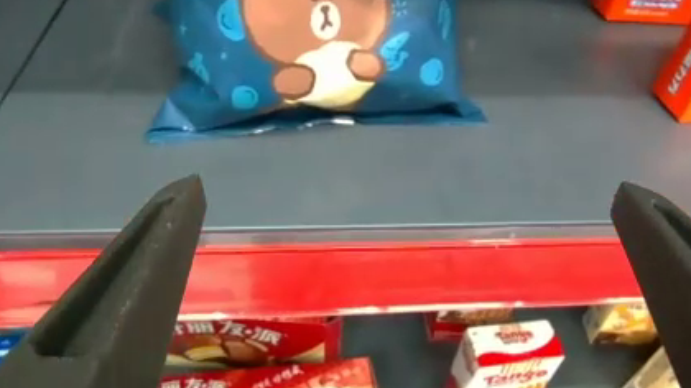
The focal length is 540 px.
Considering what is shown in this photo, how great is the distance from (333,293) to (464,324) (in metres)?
0.42

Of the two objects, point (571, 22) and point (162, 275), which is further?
point (571, 22)

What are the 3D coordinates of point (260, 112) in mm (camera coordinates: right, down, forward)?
(-48, -46, 311)

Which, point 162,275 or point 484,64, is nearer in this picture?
point 162,275

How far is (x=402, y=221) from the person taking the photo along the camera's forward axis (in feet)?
0.90

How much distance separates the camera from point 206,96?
1.034 ft

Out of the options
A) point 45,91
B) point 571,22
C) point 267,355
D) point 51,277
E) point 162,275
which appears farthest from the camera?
point 267,355

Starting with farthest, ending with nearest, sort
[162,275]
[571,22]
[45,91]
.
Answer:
[571,22], [45,91], [162,275]

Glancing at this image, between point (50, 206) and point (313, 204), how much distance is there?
0.13 meters

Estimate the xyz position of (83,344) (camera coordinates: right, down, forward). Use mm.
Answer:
(-39, 22, 80)

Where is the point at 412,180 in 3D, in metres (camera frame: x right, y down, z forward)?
(0.038, -0.007, 0.300)

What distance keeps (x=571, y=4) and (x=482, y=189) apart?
0.958 feet

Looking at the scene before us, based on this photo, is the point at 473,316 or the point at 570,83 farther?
the point at 473,316

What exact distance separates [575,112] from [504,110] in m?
0.05

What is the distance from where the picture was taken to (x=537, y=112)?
0.35 meters

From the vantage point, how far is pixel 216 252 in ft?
0.88

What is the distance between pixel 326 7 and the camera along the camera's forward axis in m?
0.29

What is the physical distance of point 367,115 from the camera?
33.7 centimetres

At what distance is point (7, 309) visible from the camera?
0.27 meters

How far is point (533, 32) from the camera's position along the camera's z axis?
441mm

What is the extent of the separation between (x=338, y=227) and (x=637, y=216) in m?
0.18

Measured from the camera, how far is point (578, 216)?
0.28m

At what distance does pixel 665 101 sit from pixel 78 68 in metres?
0.41
